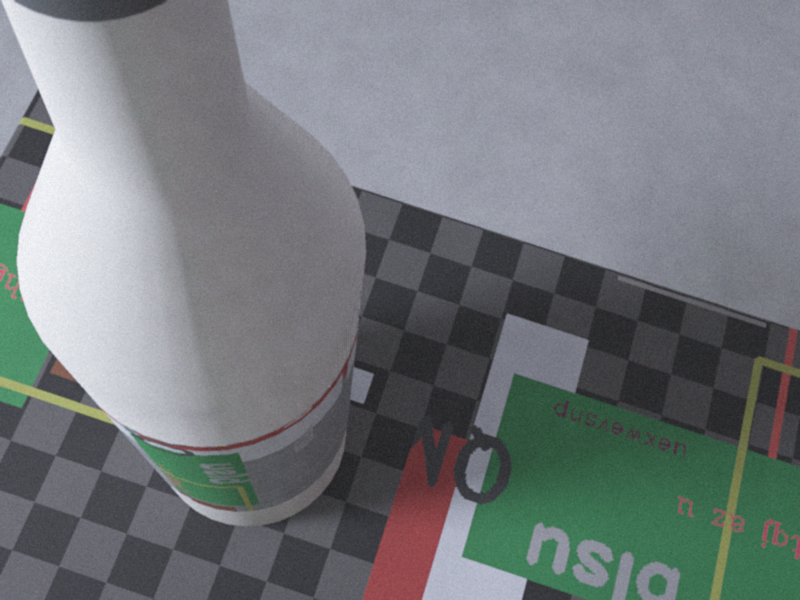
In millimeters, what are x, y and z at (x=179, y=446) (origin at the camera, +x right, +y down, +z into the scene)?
(-54, 36, 231)

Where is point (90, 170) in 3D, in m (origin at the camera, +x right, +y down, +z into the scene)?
(-0.049, -0.021, 0.150)

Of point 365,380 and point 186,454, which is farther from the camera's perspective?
point 365,380

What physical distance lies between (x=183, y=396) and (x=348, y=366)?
66mm

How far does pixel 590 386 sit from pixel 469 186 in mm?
758

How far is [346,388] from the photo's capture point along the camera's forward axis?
0.271 metres

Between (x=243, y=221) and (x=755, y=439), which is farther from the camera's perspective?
(x=755, y=439)

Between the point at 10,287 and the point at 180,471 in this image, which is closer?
the point at 180,471

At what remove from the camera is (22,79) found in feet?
3.746

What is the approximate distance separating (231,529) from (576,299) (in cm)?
17.5

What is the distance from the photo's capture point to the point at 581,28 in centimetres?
123.3

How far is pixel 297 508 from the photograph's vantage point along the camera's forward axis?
1.190 feet

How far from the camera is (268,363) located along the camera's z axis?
193 millimetres

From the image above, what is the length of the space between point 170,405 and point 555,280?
9.94 inches

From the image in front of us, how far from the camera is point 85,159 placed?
0.147 metres

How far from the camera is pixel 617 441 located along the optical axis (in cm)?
39.3

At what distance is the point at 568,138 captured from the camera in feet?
3.846

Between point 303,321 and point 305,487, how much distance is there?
152mm

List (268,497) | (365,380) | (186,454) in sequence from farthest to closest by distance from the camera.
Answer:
1. (365,380)
2. (268,497)
3. (186,454)

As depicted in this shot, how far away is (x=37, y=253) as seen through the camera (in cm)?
18.5

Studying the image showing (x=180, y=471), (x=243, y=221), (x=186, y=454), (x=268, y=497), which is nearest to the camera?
(x=243, y=221)

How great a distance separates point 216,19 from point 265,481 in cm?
18.3

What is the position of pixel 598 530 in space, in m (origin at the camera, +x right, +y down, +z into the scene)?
(0.080, 0.093, 0.379)
